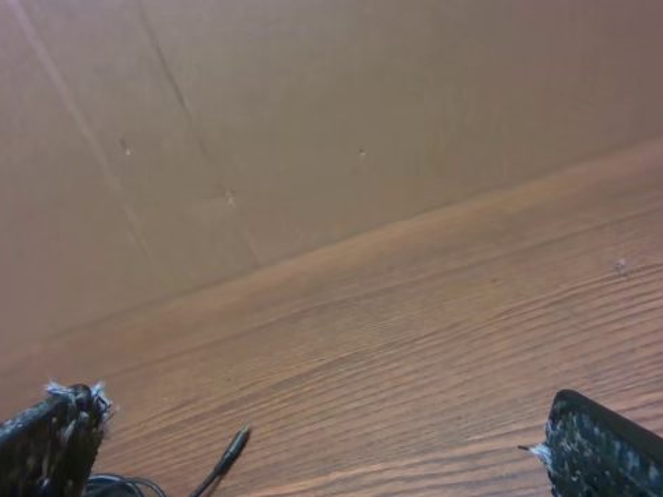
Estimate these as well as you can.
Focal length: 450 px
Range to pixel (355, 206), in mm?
622mm
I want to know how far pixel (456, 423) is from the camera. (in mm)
306mm
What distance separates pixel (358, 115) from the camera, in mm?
571mm
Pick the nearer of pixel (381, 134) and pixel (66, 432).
pixel (66, 432)
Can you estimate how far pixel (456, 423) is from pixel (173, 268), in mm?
489mm
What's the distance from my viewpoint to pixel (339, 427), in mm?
339mm
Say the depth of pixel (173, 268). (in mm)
664mm
